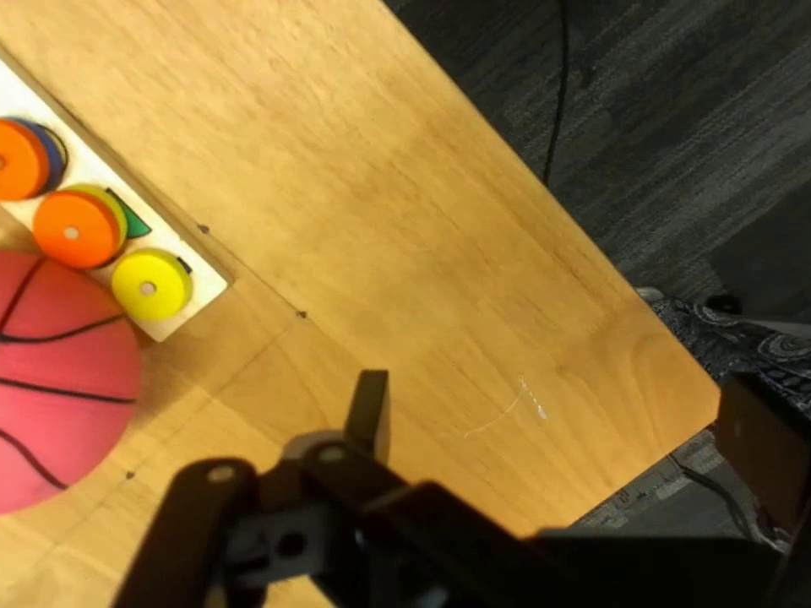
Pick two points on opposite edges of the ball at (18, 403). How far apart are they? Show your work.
Actual size ≈ 10.9 cm
Edge pixels: (18, 253), (18, 508)
Size in the image = 508 - 253 = 255 px
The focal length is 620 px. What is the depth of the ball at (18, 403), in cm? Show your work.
Depth = focal length × actual size / size in the image = 620 × 10.9 / 255 = 26.5 cm
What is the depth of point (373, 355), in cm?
35.7
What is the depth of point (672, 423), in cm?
38.7
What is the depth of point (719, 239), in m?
1.323
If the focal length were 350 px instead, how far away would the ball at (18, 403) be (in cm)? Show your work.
Depth = focal length × actual size / size in the image = 350 × 10.9 / 255 = 15.0 cm
